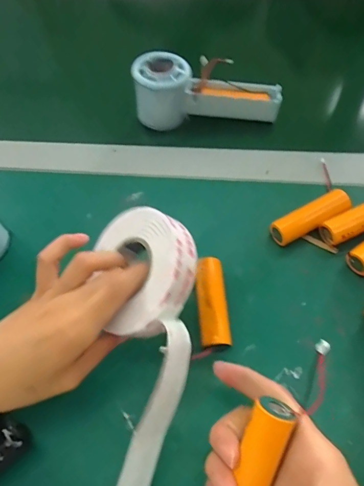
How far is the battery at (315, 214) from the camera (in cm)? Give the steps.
Edge pixels: (272, 238), (348, 196)
True span: about 7.7 cm
Span in pixels = sqrt((348 - 272)^2 + (238 - 196)^2) = 87 px
Focal length: about 380 px
Distance from the camera = focal length * true span / span in pixels = 380 * 7.7 / 87 = 33.6 cm
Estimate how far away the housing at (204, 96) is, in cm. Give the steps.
Edge pixels: (134, 90), (281, 90)
True span: about 15.5 cm
Span in pixels = 281 - 134 = 147 px
Distance from the camera = focal length * true span / span in pixels = 380 * 15.5 / 147 = 40.1 cm
